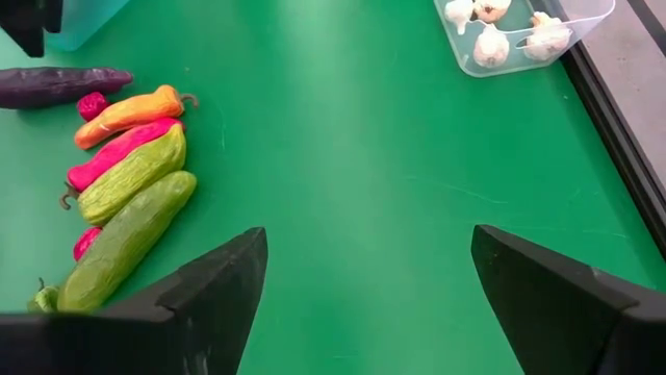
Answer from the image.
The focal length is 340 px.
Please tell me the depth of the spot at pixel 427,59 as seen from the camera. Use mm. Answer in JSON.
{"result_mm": 426}
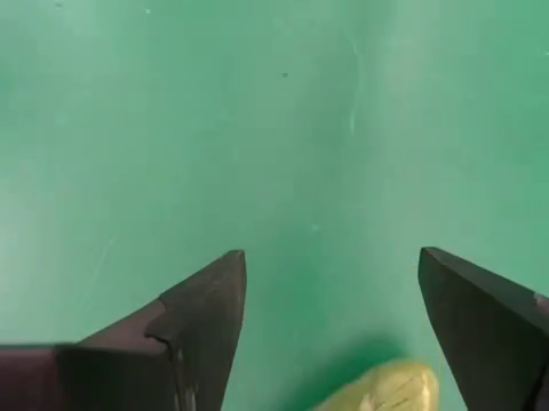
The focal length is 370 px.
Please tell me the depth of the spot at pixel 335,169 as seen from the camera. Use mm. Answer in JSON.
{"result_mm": 212}
